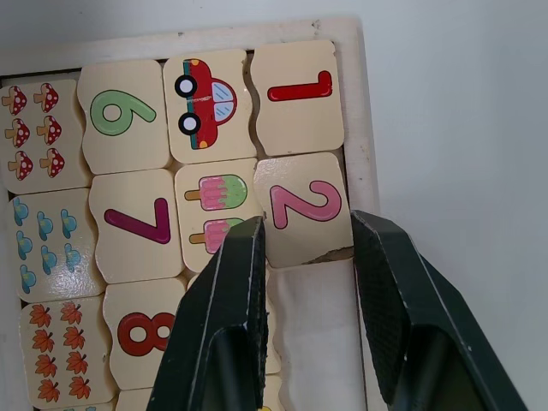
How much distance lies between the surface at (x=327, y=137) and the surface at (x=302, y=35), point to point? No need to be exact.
roughly 4 cm
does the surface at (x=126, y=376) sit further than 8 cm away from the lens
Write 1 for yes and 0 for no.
1
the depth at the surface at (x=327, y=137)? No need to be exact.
roughly 11 cm
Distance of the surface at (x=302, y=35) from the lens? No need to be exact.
roughly 11 cm
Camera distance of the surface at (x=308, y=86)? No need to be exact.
roughly 11 cm
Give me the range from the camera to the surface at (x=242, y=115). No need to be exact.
roughly 11 cm
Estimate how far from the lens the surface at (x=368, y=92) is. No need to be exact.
roughly 11 cm
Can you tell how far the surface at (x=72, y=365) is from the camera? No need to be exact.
roughly 11 cm
